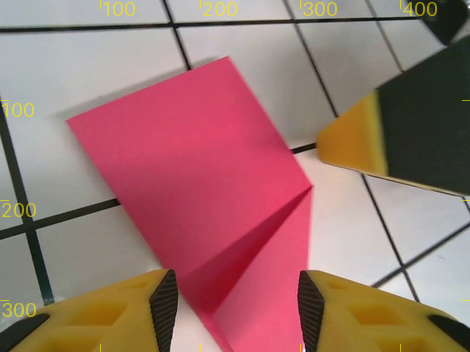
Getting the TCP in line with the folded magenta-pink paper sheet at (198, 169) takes 2 cm left and 1 cm up.
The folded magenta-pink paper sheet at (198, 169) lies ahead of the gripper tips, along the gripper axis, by 8 cm.
